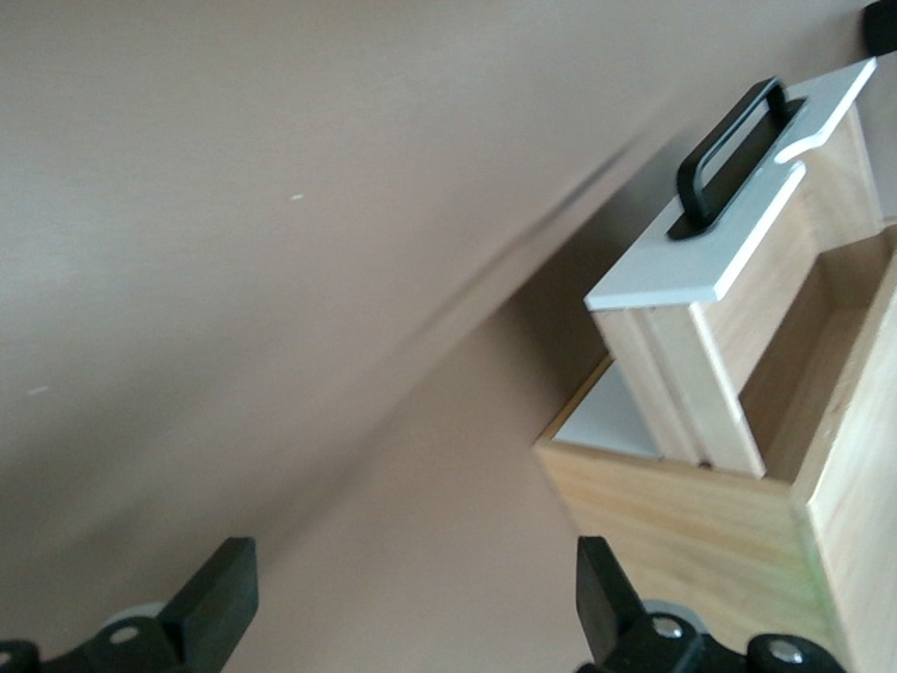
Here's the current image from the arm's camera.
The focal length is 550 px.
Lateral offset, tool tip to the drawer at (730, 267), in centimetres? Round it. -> right by 15
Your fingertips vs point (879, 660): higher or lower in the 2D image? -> higher
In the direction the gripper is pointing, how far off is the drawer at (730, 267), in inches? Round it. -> 5
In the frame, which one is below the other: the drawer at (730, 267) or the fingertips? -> the fingertips
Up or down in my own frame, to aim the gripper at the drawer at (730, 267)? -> up
